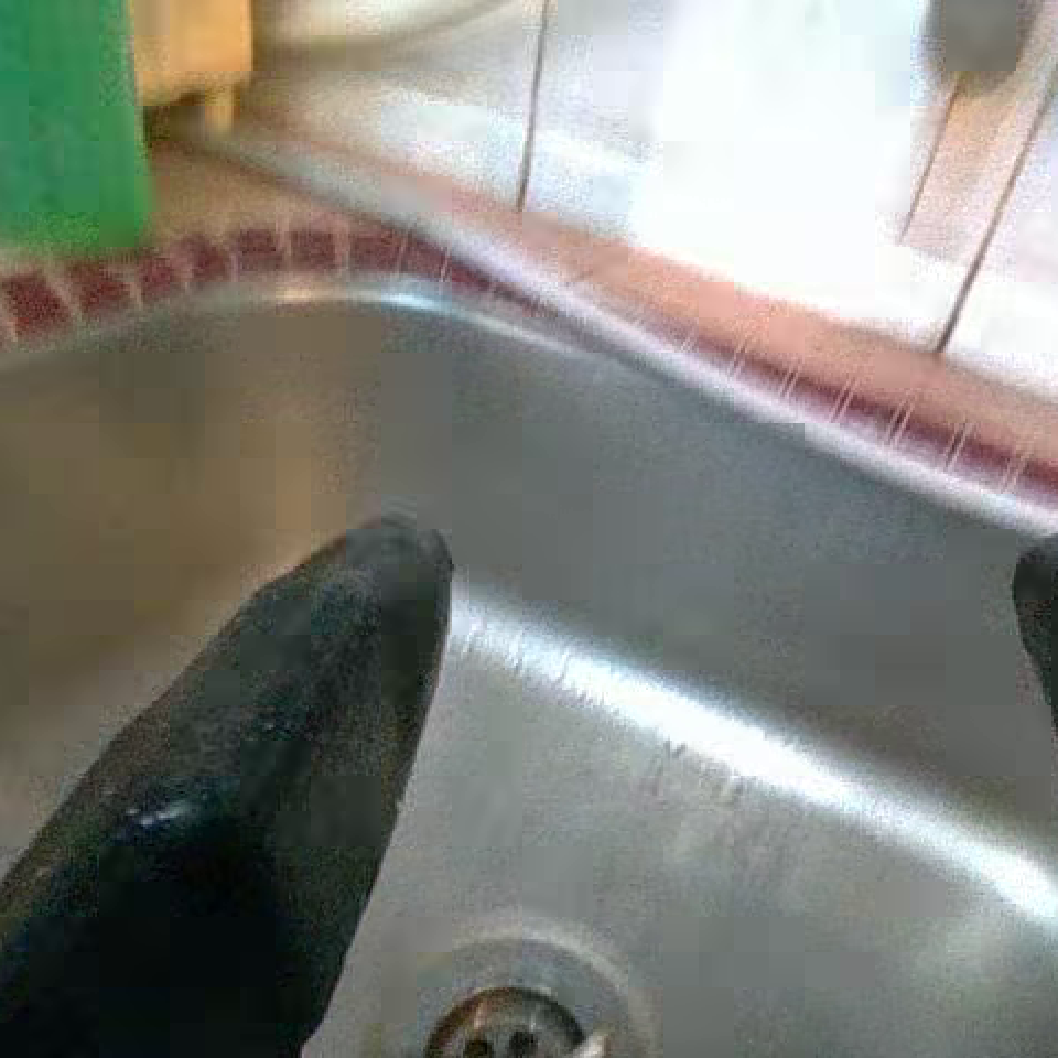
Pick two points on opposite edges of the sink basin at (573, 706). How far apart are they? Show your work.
Actual size ≈ 21.9 cm
Endpoints: (573, 342), (573, 1015)
Size in the image = 1015 - 342 = 673 px
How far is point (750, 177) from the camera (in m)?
0.344
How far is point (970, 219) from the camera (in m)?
0.321
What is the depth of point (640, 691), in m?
0.358
